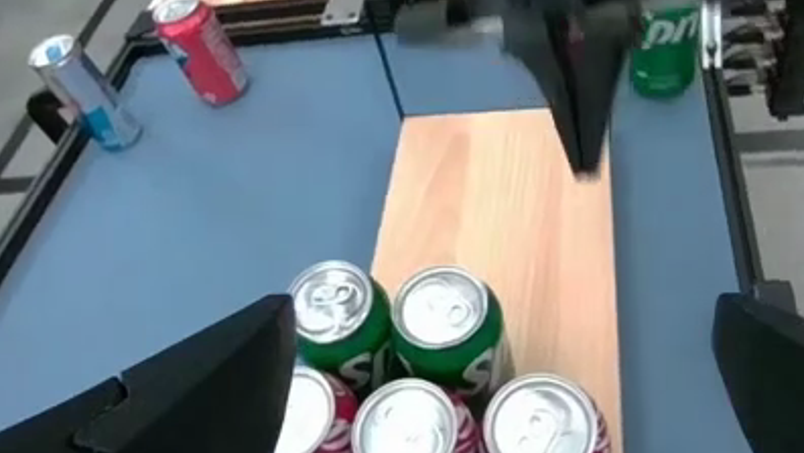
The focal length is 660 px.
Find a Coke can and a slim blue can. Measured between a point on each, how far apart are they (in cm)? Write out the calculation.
Coke can: at (191, 33), depth: about 73.0 cm
Slim blue can: at (65, 70), depth: about 70.1 cm
Gap across the image: about 13.3 cm
Depth gap = 73.0 - 70.1 = 2.9 cm
Total distance = sqrt(gap across the image^2 + depth gap^2) = sqrt(13.3^2 + 2.9^2) = 13.6 cm
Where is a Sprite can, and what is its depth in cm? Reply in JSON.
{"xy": [666, 53], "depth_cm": 62.0}
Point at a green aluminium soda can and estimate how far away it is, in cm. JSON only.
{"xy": [342, 301], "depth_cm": 37.2}
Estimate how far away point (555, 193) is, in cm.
55.0
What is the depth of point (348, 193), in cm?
66.6
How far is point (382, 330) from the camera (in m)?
0.38
